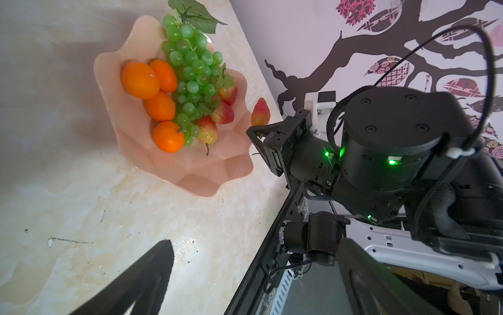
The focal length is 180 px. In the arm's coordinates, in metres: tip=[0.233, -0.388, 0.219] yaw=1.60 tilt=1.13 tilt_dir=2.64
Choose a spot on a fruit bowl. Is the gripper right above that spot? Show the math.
Fruit bowl: at (196, 172)
Where the gripper would land: (136, 242)
Gap right in the picture: about 0.053 m
Gap up in the picture: about 0.092 m
Picture right, in the arm's axes = (cos(yaw), sin(yaw)) = (cos(1.60), sin(1.60)) = (-0.029, 1.000)
Picture up, in the arm's axes = (-sin(yaw), cos(yaw)) = (-1.000, -0.029)
Move = gap right * picture right + gap up * picture up = 0.053 * (-0.029, 1.000) + 0.092 * (-1.000, -0.029) = (-0.094, 0.050) m
New position = tip + move = (0.233, -0.388) + (-0.094, 0.050) = (0.139, -0.338) m
Length of the move = sqrt((-0.094)^2 + 0.050^2) = 0.106 m
Lined up (within 0.02 m)? 0.106 >= 0.02, so no
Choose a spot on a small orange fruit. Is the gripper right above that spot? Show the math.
Small orange fruit: at (140, 81)
Where the gripper would land: (136, 242)
Gap right in the picture: about -0.054 m (measured parallel to the ground, though from here the point appears right of the landing spot)
Gap up in the picture: about 0.165 m
Picture right, in the arm's axes = (cos(yaw), sin(yaw)) = (cos(1.60), sin(1.60)) = (-0.029, 1.000)
Picture up, in the arm's axes = (-sin(yaw), cos(yaw)) = (-1.000, -0.029)
Move = gap right * picture right + gap up * picture up = -0.054 * (-0.029, 1.000) + 0.165 * (-1.000, -0.029) = (-0.163, -0.059) m
New position = tip + move = (0.233, -0.388) + (-0.163, -0.059) = (0.070, -0.447) m
Length of the move = sqrt((-0.163)^2 + (-0.059)^2) = 0.173 m
Lined up (within 0.02 m)? 0.173 >= 0.02, so no
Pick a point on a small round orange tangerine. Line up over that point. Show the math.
Small round orange tangerine: at (163, 69)
Where the gripper would land: (136, 242)
Gap right in the picture: about -0.033 m (measured parallel to the ground, though from here the point appears right of the landing spot)
Gap up in the picture: about 0.204 m
Picture right, in the arm's axes = (cos(yaw), sin(yaw)) = (cos(1.60), sin(1.60)) = (-0.029, 1.000)
Picture up, in the arm's axes = (-sin(yaw), cos(yaw)) = (-1.000, -0.029)
Move = gap right * picture right + gap up * picture up = -0.033 * (-0.029, 1.000) + 0.204 * (-1.000, -0.029) = (-0.203, -0.039) m
New position = tip + move = (0.233, -0.388) + (-0.203, -0.039) = (0.030, -0.427) m
Length of the move = sqrt((-0.203)^2 + (-0.039)^2) = 0.207 m
Already lined up (within 0.02 m)? 0.207 >= 0.02, so no
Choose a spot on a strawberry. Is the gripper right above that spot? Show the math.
Strawberry: at (222, 116)
Where the gripper would land: (136, 242)
Gap right in the picture: about 0.074 m
Gap up in the picture: about 0.187 m
Picture right, in the arm's axes = (cos(yaw), sin(yaw)) = (cos(1.60), sin(1.60)) = (-0.029, 1.000)
Picture up, in the arm's axes = (-sin(yaw), cos(yaw)) = (-1.000, -0.029)
Move = gap right * picture right + gap up * picture up = 0.074 * (-0.029, 1.000) + 0.187 * (-1.000, -0.029) = (-0.189, 0.069) m
New position = tip + move = (0.233, -0.388) + (-0.189, 0.069) = (0.044, -0.319) m
Length of the move = sqrt((-0.189)^2 + 0.069^2) = 0.201 m
Lined up (within 0.02 m)? 0.201 >= 0.02, so no
